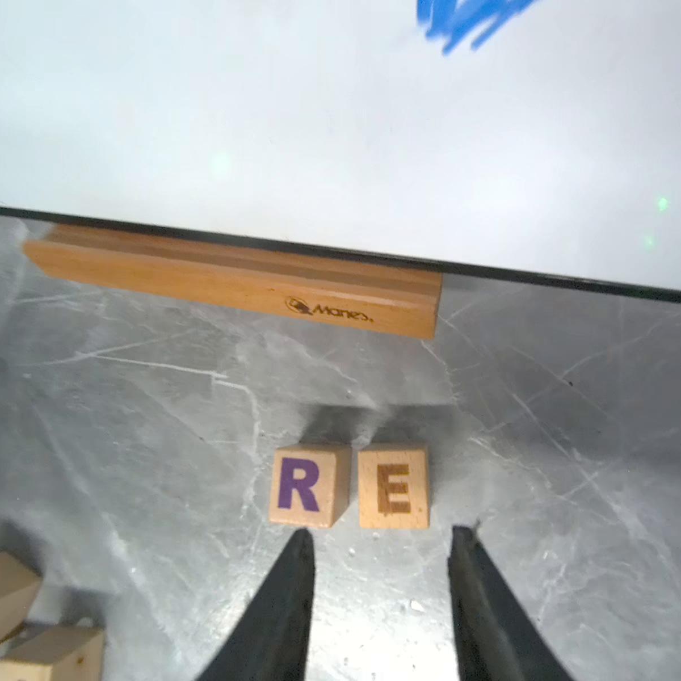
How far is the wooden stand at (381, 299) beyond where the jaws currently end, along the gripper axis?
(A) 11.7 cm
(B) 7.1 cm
(B)

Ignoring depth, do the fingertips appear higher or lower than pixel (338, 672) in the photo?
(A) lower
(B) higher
(B)

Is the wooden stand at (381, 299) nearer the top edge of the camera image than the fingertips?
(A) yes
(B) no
(A)

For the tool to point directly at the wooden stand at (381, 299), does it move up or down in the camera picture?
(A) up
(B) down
(A)

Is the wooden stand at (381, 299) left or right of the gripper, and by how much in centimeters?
Right: 0.4 cm

